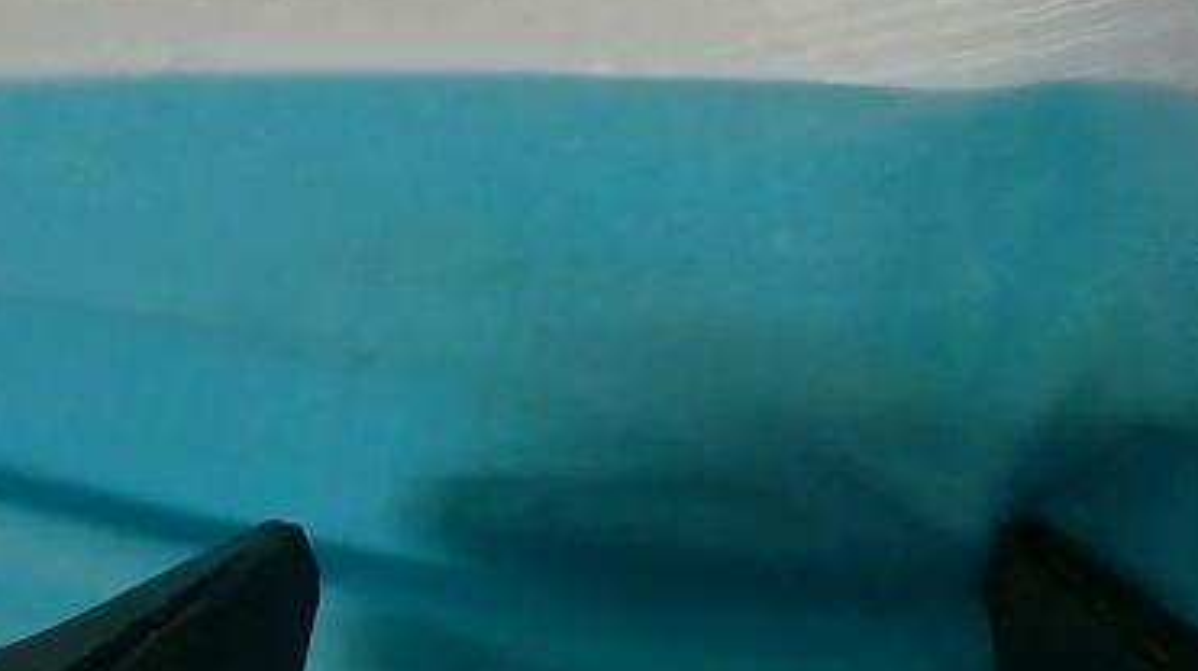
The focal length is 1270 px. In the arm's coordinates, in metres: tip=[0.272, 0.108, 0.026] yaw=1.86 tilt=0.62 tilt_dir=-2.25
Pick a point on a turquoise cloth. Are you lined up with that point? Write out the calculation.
Turquoise cloth: pixel (650, 395)
Spot straight below the gripper: (683, 519)
Error right in the image ≈ -0.004 m
Error up in the image ≈ 0.017 m
Image right, in the arm's axes = (cos(yaw), sin(yaw)) = (cos(1.86), sin(1.86)) = (-0.285, 0.958)
Image up, in the arm's axes = (-sin(yaw), cos(yaw)) = (-0.958, -0.285)
Move = error right × image right + error up × image up = -0.004 × (-0.285, 0.958) + 0.017 × (-0.958, -0.285) = (-0.015, -0.009) m
Target = tip + move = (0.272, 0.108) + (-0.015, -0.009) = (0.257, 0.099) m
Distance to move = √((-0.015)² + (-0.009)²) = 0.017 m
Lined up (within 0.02 m)? 0.017 < 0.02, so yes
